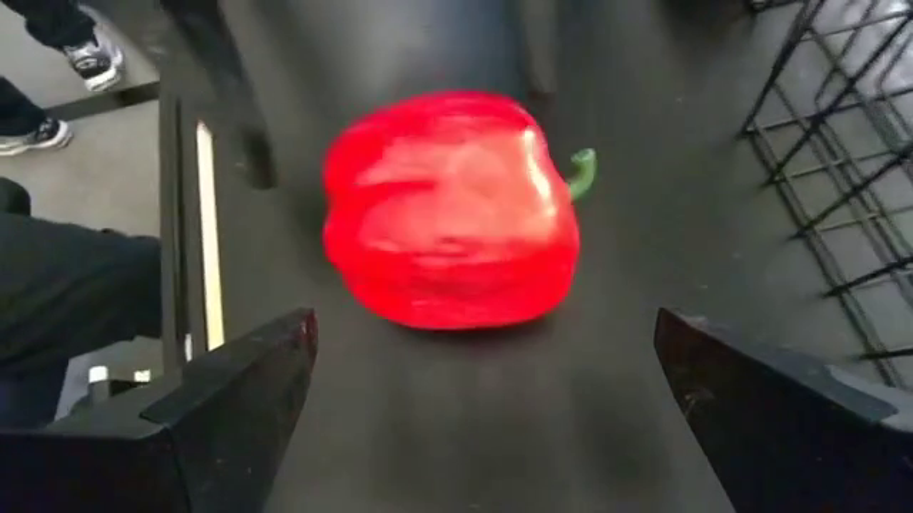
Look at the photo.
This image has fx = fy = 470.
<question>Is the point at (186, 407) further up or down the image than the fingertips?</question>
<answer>Down</answer>
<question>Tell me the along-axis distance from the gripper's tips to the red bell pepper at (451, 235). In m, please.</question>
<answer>Approx. 0.033 meters</answer>
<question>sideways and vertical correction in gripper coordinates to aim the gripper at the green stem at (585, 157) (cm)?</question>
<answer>Right by 4.5 centimeters, up by 2.6 centimeters</answer>
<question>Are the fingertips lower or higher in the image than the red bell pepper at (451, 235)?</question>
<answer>Lower</answer>
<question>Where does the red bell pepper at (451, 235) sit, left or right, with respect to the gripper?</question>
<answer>Left</answer>
